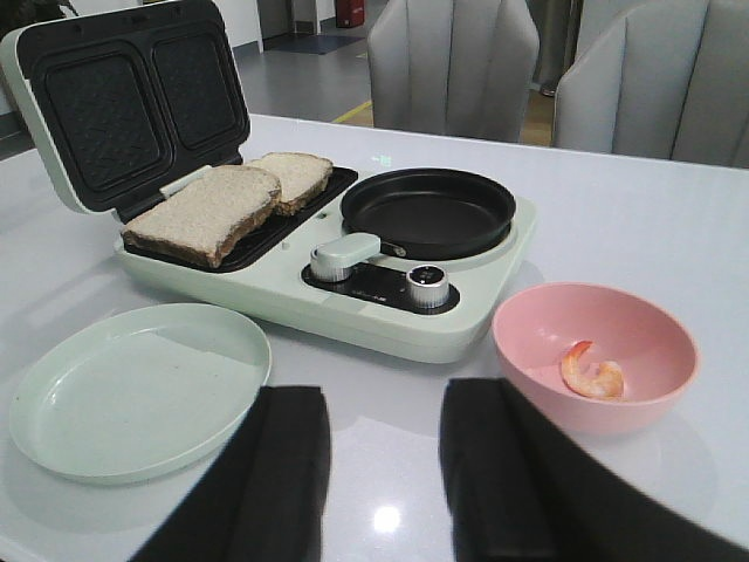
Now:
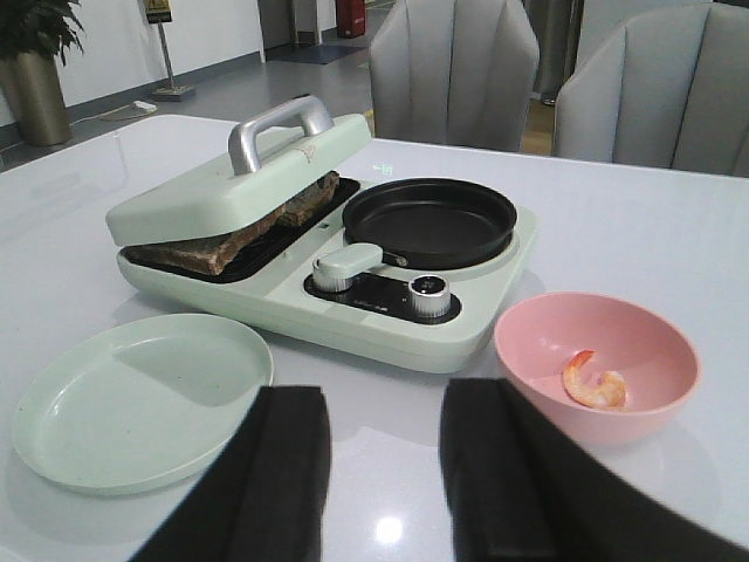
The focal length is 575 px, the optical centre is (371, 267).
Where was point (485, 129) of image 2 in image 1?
[484, 120]
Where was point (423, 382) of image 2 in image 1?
[421, 372]
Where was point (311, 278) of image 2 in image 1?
[309, 268]
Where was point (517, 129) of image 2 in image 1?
[517, 120]
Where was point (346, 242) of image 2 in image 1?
[345, 233]
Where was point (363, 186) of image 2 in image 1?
[361, 176]
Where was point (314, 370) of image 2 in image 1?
[312, 361]
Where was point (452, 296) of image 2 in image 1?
[450, 287]
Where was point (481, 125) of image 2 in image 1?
[480, 116]
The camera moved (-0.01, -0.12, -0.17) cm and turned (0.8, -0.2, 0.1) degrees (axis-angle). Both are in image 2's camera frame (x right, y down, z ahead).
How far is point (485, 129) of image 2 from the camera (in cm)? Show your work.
Same point in image 1: (484, 120)
Lens distortion: small
With the camera's turn undone = (484, 120) rotated by (-0.8, 0.2, -0.1) degrees = (485, 128)
Shift in y = 128 − 129 = -1 px, too small to triangulate
Estimated depth ≈ 176.0 cm
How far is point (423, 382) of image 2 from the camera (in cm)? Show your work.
Same point in image 1: (421, 372)
Lens distortion: small
With the camera's turn undone = (421, 372) rotated by (-0.8, 0.2, -0.1) degrees = (423, 380)
Shift in y = 380 − 382 = -2 px, too small to triangulate
Estimated depth ≈ 45.8 cm
